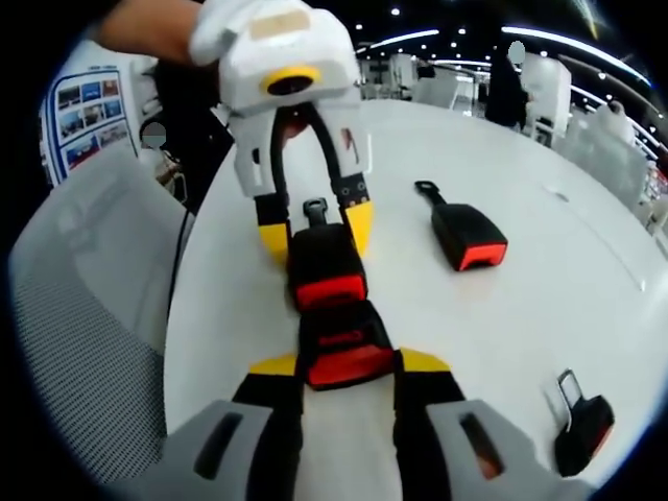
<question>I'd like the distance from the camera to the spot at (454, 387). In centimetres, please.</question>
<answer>6.6</answer>
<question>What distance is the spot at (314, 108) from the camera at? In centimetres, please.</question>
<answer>12.3</answer>
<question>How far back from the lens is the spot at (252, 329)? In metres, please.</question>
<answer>0.143</answer>
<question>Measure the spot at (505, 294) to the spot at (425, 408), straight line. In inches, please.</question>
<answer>5.2</answer>
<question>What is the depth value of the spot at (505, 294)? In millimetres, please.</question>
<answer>138</answer>
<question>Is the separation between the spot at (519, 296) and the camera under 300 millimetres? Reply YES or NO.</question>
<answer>YES</answer>
